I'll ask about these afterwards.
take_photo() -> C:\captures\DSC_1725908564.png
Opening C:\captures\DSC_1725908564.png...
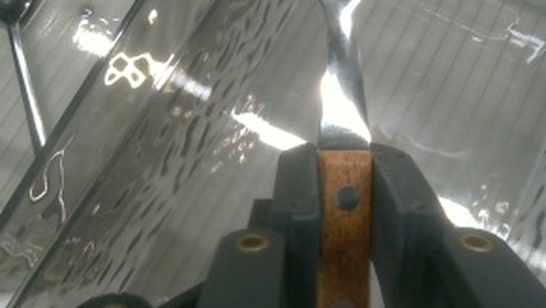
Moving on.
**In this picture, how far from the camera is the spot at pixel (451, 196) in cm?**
Close to 19.5 centimetres.

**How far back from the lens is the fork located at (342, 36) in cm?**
About 9.0 centimetres from the camera.

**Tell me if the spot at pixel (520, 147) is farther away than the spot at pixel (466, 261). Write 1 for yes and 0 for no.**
1

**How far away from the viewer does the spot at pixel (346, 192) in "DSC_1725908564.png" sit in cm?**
I'd estimate 9.0 centimetres.

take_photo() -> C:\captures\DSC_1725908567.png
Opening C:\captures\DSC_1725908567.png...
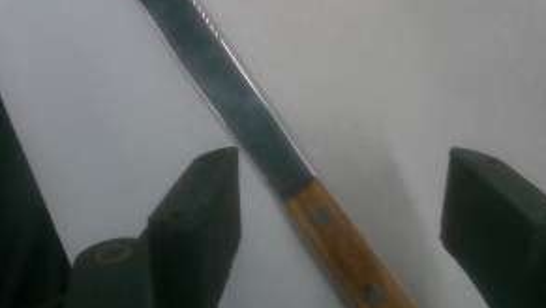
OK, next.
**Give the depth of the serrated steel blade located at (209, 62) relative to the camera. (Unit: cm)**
Approximately 13.1 centimetres.

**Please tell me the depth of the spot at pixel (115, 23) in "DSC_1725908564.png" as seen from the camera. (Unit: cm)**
Around 23.2 centimetres.

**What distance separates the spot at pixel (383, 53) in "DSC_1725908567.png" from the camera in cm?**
The depth is 13.0 centimetres.

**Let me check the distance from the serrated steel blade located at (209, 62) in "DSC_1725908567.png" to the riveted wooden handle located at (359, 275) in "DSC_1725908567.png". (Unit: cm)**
Somewhere around 8.0 centimetres.

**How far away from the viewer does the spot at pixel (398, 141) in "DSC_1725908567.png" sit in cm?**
About 12.8 centimetres.

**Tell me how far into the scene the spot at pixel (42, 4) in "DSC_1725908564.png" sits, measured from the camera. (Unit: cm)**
23.8 centimetres from the camera.

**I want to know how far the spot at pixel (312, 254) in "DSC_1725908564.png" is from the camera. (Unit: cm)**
Maybe 7.4 centimetres.

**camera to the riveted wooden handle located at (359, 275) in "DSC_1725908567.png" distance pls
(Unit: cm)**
It's roughly 11.8 centimetres from the lens.

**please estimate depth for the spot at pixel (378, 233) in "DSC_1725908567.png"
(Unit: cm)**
12.8 centimetres, roughly.

